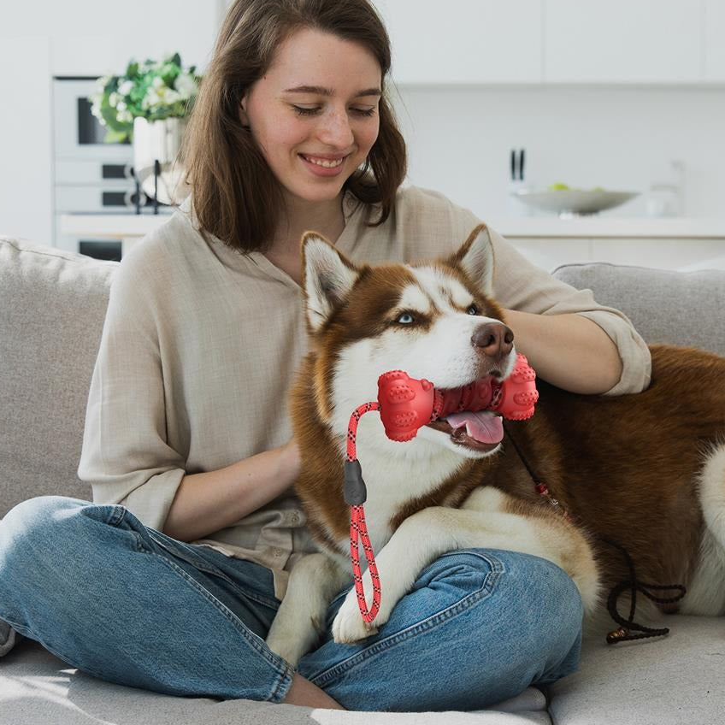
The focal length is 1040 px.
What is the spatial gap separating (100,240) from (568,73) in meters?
2.66

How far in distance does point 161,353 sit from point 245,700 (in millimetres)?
606

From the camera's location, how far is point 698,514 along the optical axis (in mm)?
1693

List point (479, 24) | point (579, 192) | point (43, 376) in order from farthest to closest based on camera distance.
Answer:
1. point (479, 24)
2. point (579, 192)
3. point (43, 376)

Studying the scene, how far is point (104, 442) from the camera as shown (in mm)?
1687

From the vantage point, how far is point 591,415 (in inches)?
68.8

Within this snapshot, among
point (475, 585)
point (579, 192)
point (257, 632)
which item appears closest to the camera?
point (475, 585)

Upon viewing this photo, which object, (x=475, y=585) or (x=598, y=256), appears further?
(x=598, y=256)

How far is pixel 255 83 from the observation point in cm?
174

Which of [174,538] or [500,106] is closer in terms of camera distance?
[174,538]

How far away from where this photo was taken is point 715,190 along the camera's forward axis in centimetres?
587

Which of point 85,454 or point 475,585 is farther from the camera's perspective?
point 85,454

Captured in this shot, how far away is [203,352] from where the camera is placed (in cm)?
174

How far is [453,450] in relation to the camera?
55.3 inches

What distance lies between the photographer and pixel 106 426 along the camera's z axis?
1690 mm

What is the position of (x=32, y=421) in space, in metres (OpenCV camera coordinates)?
(-0.61, 0.11, 1.93)

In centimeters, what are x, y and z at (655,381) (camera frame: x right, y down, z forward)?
(51, 3, 180)

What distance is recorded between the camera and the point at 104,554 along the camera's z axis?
137 centimetres

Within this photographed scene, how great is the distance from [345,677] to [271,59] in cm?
98

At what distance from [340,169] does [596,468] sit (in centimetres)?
65

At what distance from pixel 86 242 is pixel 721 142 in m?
3.56

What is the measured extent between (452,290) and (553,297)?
0.39 meters

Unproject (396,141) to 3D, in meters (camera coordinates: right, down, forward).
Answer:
(0.06, -0.41, 1.92)
